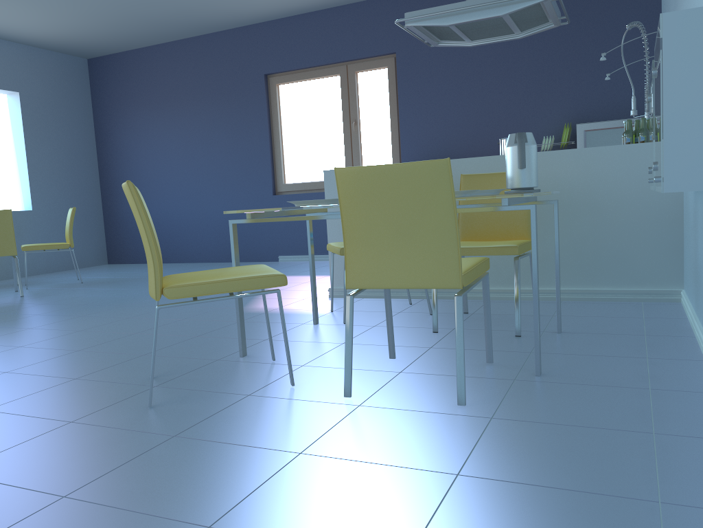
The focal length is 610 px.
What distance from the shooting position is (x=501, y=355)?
2256 mm

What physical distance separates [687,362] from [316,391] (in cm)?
123

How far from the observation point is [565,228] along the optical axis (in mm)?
3233

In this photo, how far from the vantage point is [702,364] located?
2.00m

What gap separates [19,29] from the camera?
6.09m

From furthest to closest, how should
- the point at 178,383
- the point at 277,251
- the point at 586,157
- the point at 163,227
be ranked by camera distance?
the point at 163,227 → the point at 277,251 → the point at 586,157 → the point at 178,383

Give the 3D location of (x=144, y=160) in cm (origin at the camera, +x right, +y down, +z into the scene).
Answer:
(-244, -122, 719)

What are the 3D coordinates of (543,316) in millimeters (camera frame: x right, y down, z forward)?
(913, 250, 2896)

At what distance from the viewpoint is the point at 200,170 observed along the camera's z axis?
22.5 ft

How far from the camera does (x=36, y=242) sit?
6711 mm

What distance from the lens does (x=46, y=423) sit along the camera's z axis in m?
1.80

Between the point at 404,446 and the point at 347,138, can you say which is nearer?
the point at 404,446

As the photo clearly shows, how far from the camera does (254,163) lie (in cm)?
656

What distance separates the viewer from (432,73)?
5644 mm

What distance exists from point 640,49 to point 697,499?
4662mm

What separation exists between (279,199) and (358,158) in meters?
0.99

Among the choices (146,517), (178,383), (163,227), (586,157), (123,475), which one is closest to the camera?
(146,517)

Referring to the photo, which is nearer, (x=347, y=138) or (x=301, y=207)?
(x=301, y=207)

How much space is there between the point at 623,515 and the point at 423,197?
923 mm

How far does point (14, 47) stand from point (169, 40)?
1.60 m

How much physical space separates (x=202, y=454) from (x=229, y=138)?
5.55 meters

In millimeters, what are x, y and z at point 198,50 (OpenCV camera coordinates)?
(-1679, -2343, 6691)

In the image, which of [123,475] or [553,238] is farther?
[553,238]
